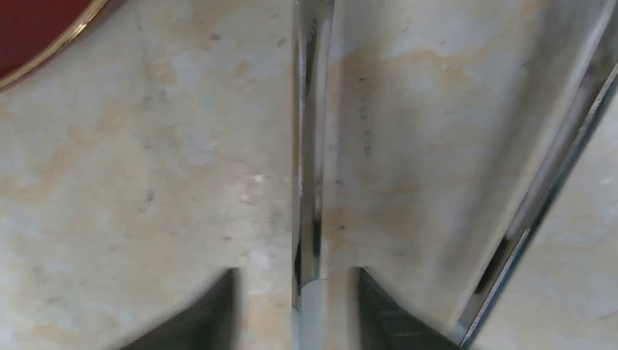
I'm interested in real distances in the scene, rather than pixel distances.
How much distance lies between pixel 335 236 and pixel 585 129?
8.0 centimetres

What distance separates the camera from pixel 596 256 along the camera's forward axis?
13.9cm

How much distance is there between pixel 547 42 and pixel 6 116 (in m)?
0.191

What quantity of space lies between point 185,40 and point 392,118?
0.233ft

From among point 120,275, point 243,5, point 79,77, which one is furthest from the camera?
point 120,275

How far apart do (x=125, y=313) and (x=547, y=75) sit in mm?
180

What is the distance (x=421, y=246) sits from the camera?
0.506ft

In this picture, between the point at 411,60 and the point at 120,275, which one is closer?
the point at 411,60

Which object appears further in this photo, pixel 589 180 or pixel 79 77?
pixel 79 77

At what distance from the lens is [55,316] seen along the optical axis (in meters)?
0.213

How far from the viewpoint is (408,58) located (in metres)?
0.141

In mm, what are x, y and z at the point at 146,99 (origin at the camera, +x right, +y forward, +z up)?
(-56, 169, 26)

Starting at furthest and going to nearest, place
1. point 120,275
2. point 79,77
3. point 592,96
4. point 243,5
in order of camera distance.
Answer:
point 120,275 → point 79,77 → point 243,5 → point 592,96

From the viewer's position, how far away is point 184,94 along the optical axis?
0.538 ft

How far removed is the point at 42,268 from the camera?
20.7cm

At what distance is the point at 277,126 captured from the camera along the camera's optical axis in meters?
0.158

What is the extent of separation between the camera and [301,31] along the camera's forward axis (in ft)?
0.484

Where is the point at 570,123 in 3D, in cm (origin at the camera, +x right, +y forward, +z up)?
(7.2, 13.2, 1.4)

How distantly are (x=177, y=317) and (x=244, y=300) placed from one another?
3.30 inches

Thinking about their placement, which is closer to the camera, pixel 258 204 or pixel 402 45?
pixel 402 45

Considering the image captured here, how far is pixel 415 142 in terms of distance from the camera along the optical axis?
0.146 meters

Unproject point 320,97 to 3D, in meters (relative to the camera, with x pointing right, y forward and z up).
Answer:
(0.003, 0.151, 0.024)
